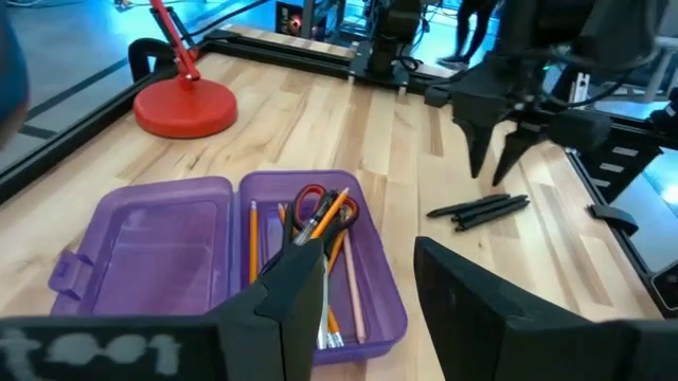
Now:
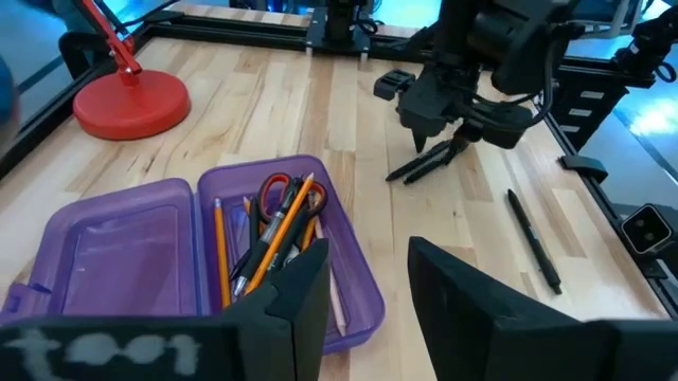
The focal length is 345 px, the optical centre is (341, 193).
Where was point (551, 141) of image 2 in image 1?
[581, 189]
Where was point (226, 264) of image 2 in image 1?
[256, 262]
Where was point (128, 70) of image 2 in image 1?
[188, 76]
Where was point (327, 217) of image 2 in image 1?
[357, 232]
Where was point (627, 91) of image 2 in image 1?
[661, 152]
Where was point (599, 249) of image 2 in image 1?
[626, 300]
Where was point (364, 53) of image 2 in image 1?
[403, 87]
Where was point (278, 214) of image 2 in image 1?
[311, 221]
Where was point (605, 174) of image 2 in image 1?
[635, 227]
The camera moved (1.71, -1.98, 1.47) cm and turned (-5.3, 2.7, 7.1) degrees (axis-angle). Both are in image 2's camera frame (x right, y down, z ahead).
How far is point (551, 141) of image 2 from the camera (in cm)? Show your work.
Match in image 1: (581, 189)
Lens distortion: small
Corrected for the turn = (581, 189) rotated by (5.3, -2.7, -7.1) degrees = (555, 130)
Parallax in y = 130 − 141 = -11 px
Pixels from centre = 130 − 193 = -63 px
Depth = (focal length × move down − pixels from centre × move ahead) ÷ parallax = (345 × (-1.98) − (-63) × 1.47) ÷ (-11) = (-683.1 − (-92.61)) ÷ (-11) = -590.49 ÷ (-11) = 53.7 cm
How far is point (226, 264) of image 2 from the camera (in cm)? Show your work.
Match in image 1: (256, 262)
Lens distortion: small
Corrected for the turn = (256, 262) rotated by (5.3, -2.7, -7.1) degrees = (247, 241)
Parallax in y = 241 − 264 = -23 px
Pixels from centre = 241 − 193 = 48 px
Depth = (focal length × move down − pixels from centre × move ahead) ÷ parallax = (345 × (-1.98) − 48 × 1.47) ÷ (-23) = (-683.1 − 70.56) ÷ (-23) = -753.66 ÷ (-23) = 32.8 cm
